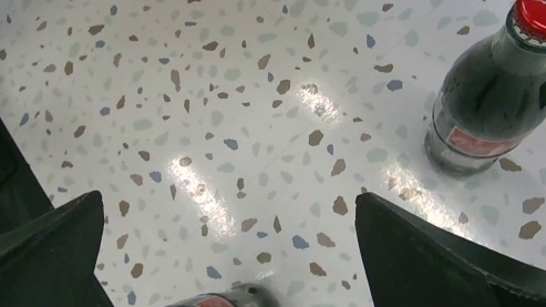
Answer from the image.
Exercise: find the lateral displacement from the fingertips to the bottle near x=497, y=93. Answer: Probably 141 mm to the right.
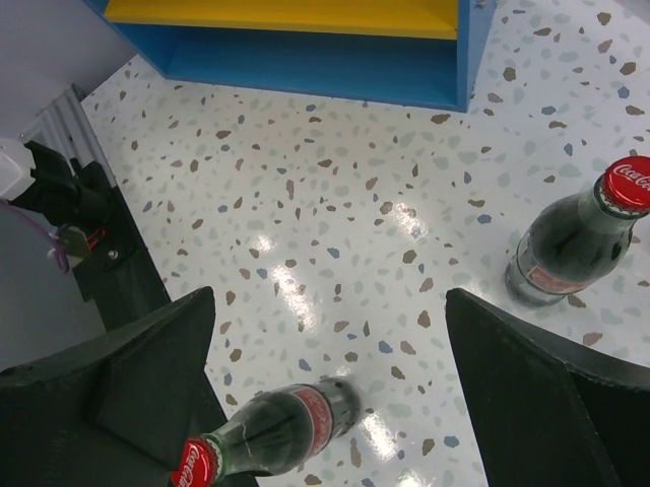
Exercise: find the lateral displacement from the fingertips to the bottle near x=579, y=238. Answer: Probably 151 mm to the right.
